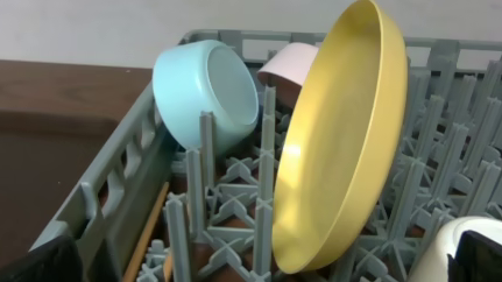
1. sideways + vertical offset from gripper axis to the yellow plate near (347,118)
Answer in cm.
6.5 centimetres right and 4.0 centimetres down
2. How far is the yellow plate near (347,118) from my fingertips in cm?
20.5 centimetres
